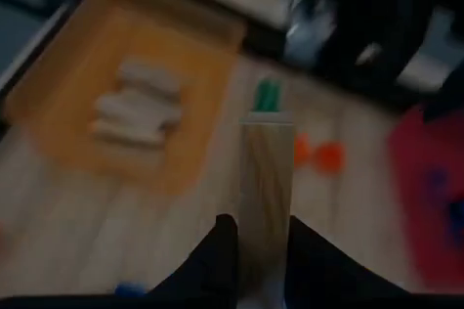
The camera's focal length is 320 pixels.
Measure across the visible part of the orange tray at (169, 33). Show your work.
Real size ≈ 20.8 cm
Opposite edges: (40, 56), (218, 112)
Size in pixels = sqrt((218 - 40)^2 + (112 - 56)^2) = 187 px
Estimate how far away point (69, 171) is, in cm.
33.4
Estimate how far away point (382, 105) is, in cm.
52.8
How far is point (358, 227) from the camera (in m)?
0.413
